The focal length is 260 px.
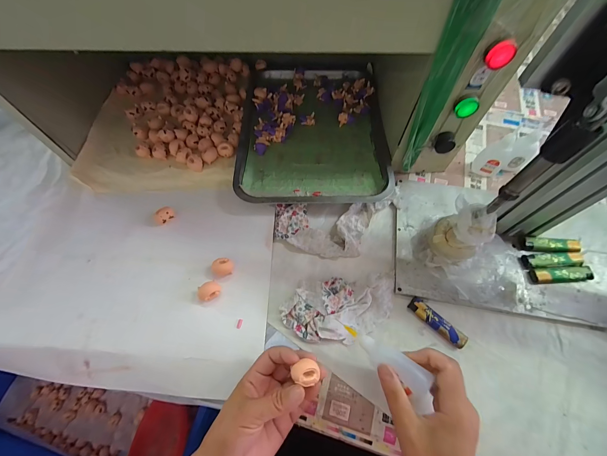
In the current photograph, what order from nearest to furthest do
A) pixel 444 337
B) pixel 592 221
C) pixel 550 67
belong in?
pixel 550 67 → pixel 444 337 → pixel 592 221

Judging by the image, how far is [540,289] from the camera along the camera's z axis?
0.373 metres

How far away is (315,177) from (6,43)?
1.362 feet

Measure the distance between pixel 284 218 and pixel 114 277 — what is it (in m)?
0.271

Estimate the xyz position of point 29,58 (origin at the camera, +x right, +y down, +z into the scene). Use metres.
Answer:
(-0.378, -0.233, 0.365)

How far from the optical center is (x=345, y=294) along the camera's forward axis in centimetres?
37.1

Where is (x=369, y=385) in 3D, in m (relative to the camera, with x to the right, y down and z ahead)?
(0.083, 0.198, 0.333)

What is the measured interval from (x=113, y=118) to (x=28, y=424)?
89.8cm

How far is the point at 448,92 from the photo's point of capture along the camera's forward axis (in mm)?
336

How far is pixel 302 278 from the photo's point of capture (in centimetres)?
39.3

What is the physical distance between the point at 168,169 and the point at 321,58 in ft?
1.344

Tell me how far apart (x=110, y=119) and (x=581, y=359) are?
82.3 cm

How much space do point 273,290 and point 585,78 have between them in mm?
369

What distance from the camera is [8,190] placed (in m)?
0.428

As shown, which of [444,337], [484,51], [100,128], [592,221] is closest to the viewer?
[484,51]

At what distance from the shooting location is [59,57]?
15.85 inches

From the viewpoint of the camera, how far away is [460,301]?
0.364 meters

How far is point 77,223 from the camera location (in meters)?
0.428

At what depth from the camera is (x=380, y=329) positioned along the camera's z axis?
1.181 ft

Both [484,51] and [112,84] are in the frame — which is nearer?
[484,51]

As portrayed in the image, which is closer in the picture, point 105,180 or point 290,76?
point 105,180

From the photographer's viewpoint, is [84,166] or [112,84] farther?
[112,84]

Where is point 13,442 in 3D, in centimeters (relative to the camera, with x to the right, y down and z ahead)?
(-79.6, 58.9, 72.6)
